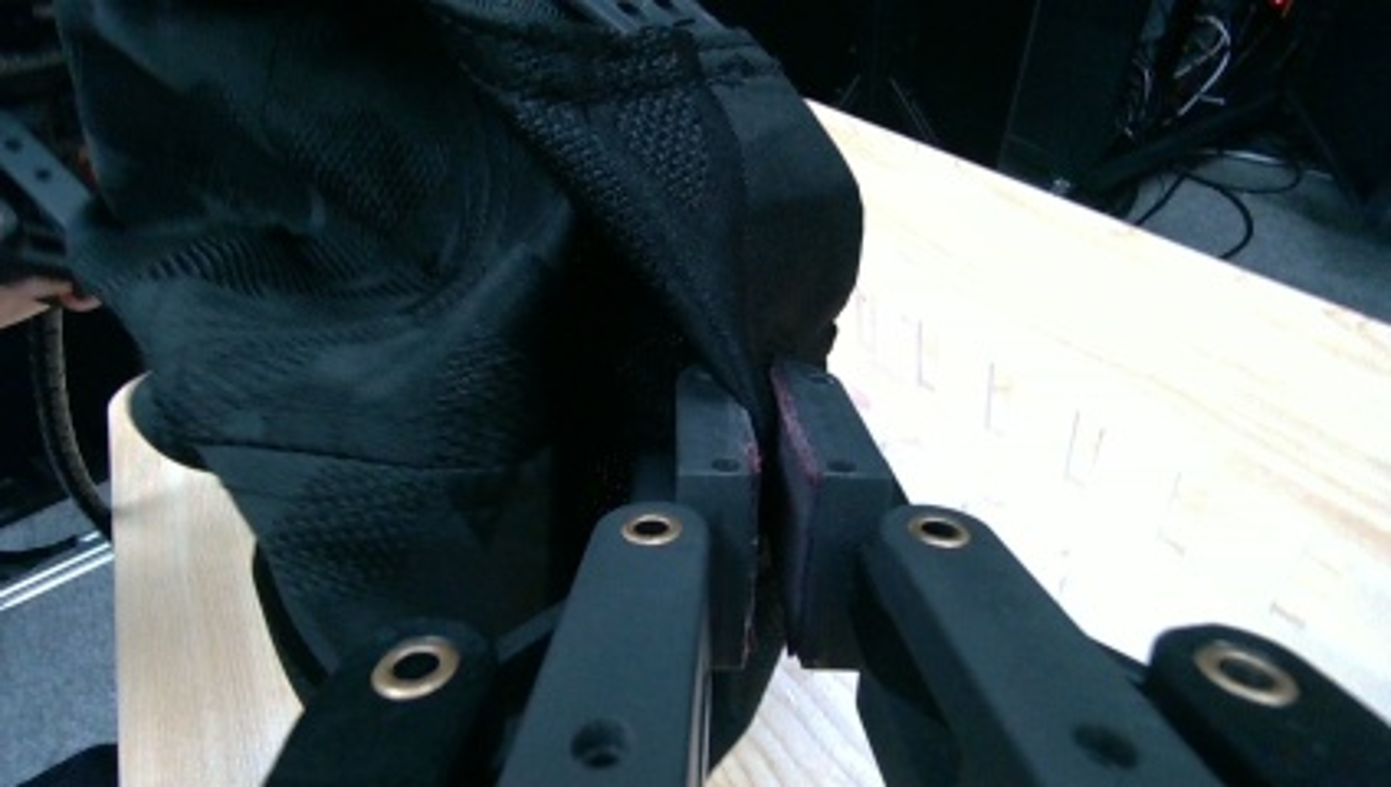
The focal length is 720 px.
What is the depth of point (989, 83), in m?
1.219
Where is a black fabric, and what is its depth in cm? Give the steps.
Position in the image: (470, 208)
Opposite edges: (136, 336), (831, 336)
Span in the image = 831 - 136 = 695 px
Actual span ≈ 10.4 cm
Distance = focal length · actual span / span in the image = 720 · 10.4 / 695 = 10.8 cm
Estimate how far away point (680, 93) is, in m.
0.090
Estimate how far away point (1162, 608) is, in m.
0.280
